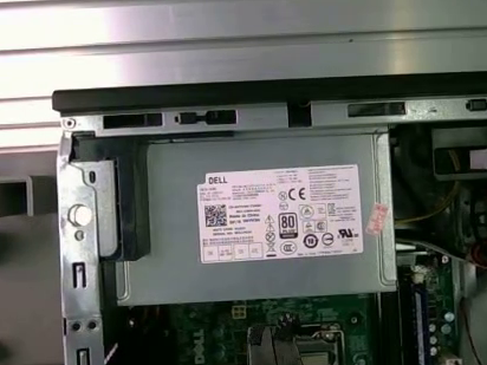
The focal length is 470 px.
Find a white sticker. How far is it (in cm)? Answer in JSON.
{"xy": [271, 213], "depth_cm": 22.2}
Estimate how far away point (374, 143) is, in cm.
22.4
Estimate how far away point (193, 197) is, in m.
0.222
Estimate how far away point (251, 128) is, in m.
0.214
